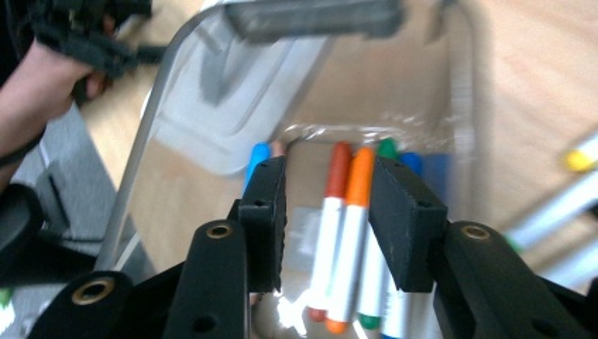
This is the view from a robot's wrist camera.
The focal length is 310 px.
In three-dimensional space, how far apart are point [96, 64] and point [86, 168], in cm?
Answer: Roughly 120.3 cm
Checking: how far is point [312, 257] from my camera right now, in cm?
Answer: Roughly 24.6 cm
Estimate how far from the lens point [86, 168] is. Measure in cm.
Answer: Roughly 129.6 cm
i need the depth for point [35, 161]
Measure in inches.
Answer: Roughly 56.0 in
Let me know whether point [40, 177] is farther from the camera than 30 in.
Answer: Yes
